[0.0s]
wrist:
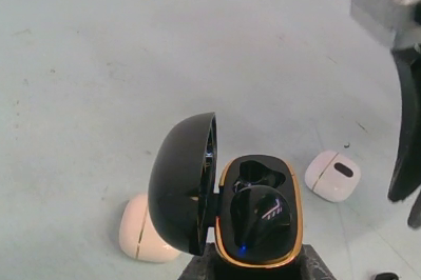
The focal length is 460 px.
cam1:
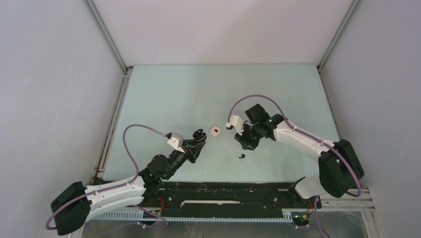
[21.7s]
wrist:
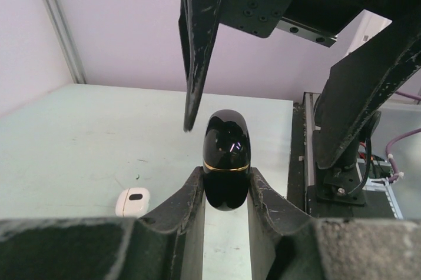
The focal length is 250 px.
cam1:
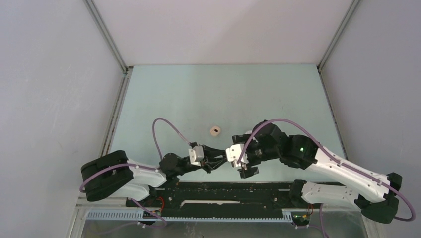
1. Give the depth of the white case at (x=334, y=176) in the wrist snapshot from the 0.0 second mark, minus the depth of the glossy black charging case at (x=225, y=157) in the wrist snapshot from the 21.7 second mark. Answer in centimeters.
28.3 cm
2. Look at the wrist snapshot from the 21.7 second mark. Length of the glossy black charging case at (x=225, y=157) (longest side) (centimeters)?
5.2 cm
